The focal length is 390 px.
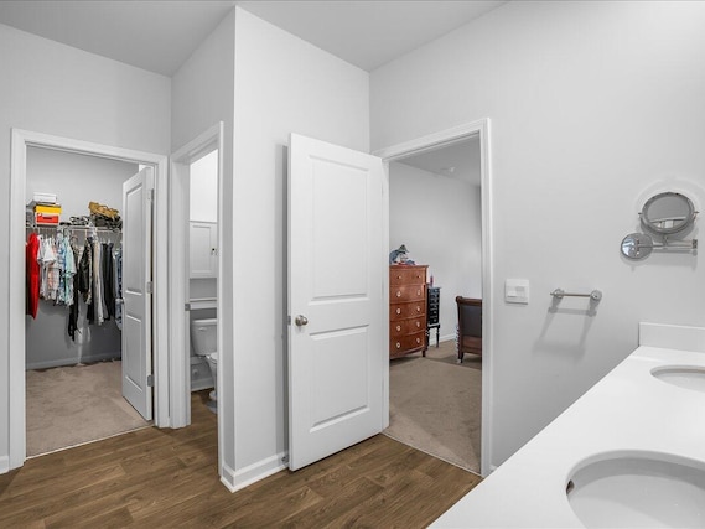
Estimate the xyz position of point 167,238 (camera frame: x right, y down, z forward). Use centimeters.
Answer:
(-138, -19, 283)

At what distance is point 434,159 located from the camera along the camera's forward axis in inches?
218

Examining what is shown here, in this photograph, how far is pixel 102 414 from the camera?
10.0ft

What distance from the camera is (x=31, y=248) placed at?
3593 mm

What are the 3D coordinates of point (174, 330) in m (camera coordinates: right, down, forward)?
(-1.33, 0.49, 2.83)

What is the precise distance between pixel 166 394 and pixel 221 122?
2.00 meters

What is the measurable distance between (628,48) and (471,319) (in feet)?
11.4

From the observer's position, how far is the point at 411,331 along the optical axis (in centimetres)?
507

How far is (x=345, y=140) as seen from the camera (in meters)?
2.79

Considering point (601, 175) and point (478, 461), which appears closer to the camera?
point (601, 175)

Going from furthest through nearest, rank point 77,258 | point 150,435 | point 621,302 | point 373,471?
point 77,258 > point 150,435 > point 373,471 > point 621,302

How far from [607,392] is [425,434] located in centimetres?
198

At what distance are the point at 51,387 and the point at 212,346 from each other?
1.79 m

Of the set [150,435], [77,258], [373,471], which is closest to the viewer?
[373,471]

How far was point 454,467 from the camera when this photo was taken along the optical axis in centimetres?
234

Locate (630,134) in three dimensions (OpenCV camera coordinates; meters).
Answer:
(1.23, -0.58, 1.76)

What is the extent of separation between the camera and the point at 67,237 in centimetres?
441

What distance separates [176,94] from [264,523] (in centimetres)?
285

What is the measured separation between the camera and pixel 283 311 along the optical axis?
94.5 inches

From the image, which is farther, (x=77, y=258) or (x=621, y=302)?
(x=77, y=258)

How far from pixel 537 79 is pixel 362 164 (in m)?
1.11

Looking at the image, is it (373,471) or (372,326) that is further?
(372,326)

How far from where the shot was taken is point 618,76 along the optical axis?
5.87ft
